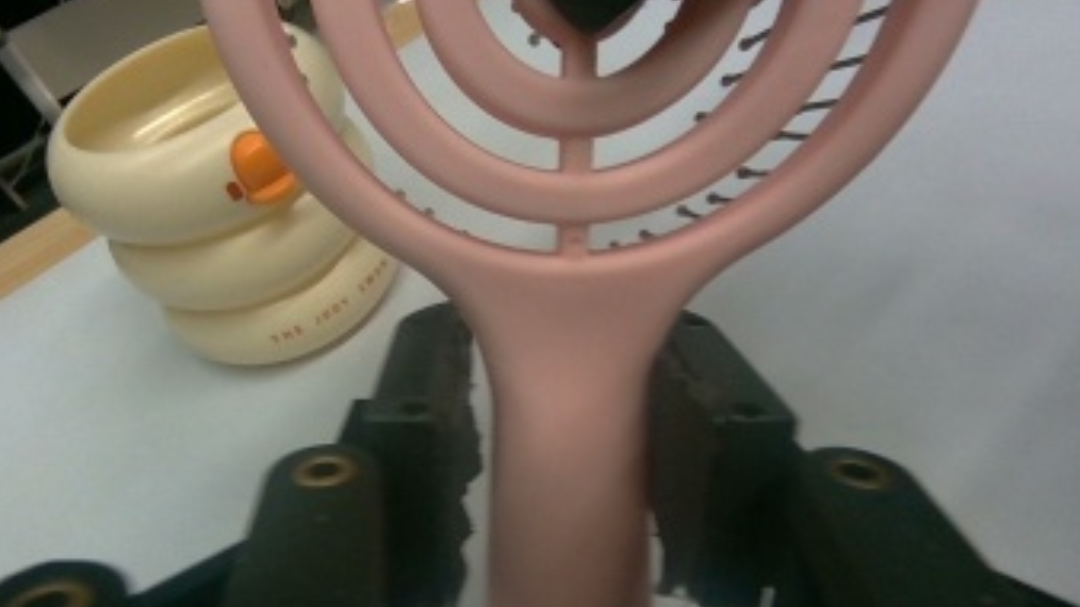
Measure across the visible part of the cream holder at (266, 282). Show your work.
True size: about 12.5 cm
Edges: (103, 77), (320, 346)
Apparent size = sqrt((320 - 103)^2 + (346 - 77)^2) = 346 px
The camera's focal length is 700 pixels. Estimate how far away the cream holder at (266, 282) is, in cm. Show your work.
Distance from the camera = focal length * true size / apparent size = 700 * 12.5 / 346 = 25.3 cm
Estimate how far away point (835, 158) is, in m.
0.075
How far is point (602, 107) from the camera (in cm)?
7.2
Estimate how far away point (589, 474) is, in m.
0.088
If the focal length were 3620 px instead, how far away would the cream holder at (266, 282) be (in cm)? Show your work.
Distance from the camera = focal length * true size / apparent size = 3620 * 12.5 / 346 = 130.8 cm
